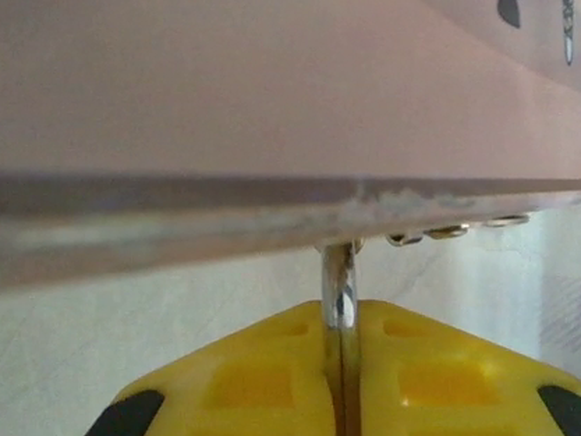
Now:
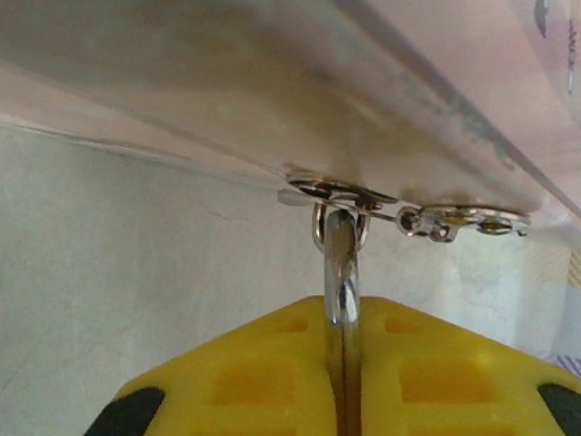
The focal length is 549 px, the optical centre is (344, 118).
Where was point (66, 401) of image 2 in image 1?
[31, 426]
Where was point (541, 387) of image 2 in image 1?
on the gripper
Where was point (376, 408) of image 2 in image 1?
on the gripper
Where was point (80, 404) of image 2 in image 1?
[48, 426]
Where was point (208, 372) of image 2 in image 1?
on the gripper
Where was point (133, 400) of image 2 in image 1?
on the gripper
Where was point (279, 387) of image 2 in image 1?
on the gripper
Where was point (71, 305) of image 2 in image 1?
[21, 332]
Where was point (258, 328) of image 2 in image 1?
on the gripper
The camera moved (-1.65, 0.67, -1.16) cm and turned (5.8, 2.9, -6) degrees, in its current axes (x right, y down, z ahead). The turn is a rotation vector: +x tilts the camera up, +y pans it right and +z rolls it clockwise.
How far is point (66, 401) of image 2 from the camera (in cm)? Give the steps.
Match in image 1: (31, 426)
Lens distortion: small
With the camera's turn undone = (31, 426) rotated by (-5.8, -2.9, 6) degrees = (-66, 475)
Disparity in x = -66 − 66 = -132 px
Pixels from centre = -66 − 344 = -410 px
Depth = (focal length × move right − pixels from centre × move ahead) ÷ disparity = (549 × (-1.65) − (-410) × (-1.16)) ÷ (-132) = (-905.85 − 475.6) ÷ (-132) = -1381.45 ÷ (-132) = 10.5 cm
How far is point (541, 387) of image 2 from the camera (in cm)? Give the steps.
Match in image 1: it moves with the camera, so can't triangulate
Depth by eye ≈ 6.2 cm
